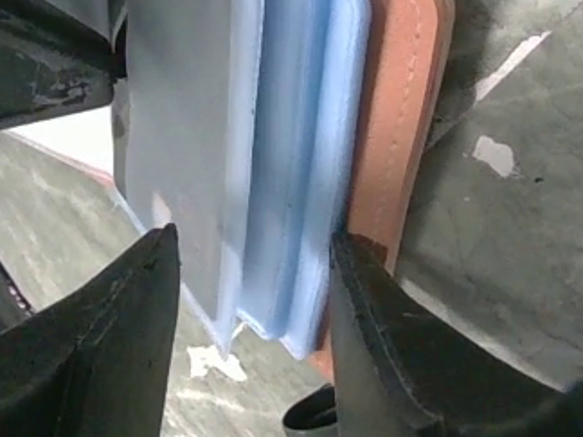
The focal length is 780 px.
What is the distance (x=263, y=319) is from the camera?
16.9 centimetres

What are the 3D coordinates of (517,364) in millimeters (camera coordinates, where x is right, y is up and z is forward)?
(40, -26, 143)

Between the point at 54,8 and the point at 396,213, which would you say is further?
the point at 54,8

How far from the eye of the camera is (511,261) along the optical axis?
0.433ft

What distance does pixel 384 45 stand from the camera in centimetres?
11.9

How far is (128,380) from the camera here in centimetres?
9.8

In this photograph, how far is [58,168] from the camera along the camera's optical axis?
0.826 feet

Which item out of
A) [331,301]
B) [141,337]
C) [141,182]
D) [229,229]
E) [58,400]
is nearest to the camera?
[58,400]

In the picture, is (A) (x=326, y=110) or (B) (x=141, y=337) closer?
(B) (x=141, y=337)

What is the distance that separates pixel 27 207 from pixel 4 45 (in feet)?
0.468

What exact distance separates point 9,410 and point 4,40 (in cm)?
10.8

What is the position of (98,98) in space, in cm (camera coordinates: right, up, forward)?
(-4.4, 2.7, 17.4)

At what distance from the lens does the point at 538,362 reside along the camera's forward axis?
139 millimetres

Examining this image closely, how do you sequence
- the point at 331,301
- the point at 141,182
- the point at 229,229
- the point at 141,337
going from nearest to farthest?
1. the point at 141,337
2. the point at 331,301
3. the point at 229,229
4. the point at 141,182

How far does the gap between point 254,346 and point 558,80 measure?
125 millimetres

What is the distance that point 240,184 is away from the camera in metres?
0.144

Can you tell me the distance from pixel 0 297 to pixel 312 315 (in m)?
0.248

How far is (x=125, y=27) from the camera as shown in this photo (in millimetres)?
165

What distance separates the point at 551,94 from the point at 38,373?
7.7cm

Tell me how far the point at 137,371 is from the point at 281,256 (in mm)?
55

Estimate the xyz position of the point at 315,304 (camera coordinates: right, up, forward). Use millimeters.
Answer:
(5, -17, 159)

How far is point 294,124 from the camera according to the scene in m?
0.133

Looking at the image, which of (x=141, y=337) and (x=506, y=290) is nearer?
(x=141, y=337)
